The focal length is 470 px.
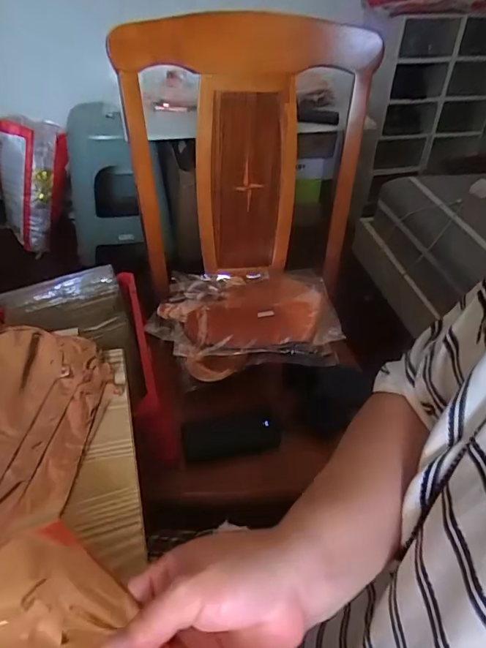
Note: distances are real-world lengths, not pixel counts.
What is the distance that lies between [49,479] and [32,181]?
1846 mm

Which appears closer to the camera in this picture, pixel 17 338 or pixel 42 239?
pixel 17 338

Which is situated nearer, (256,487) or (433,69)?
(256,487)

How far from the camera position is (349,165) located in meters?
0.952

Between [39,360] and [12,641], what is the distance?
25.8cm

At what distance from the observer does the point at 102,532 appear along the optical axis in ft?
1.117

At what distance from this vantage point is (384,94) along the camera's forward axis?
2.106 m

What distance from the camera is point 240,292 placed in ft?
3.178

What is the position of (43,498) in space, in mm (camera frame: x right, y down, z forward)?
(-151, 132, 359)

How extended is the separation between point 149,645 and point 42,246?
1.881m

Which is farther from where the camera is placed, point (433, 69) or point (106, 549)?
point (433, 69)

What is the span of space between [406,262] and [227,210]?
64.9cm

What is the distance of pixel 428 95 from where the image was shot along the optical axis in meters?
2.290

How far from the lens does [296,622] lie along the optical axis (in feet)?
0.848

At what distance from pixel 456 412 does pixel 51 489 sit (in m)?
0.295

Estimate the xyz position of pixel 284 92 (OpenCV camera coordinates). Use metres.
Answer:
(0.078, -0.438, 0.897)

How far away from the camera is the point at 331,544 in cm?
27.9

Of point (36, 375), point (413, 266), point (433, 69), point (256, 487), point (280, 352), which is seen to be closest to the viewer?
point (36, 375)

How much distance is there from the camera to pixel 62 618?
0.262 meters

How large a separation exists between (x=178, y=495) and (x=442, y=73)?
7.820 ft

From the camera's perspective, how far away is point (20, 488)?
36.5cm

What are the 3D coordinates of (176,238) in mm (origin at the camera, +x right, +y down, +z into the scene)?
(-266, -339, 1884)

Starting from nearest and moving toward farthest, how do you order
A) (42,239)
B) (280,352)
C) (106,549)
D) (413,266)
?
(106,549) < (280,352) < (413,266) < (42,239)
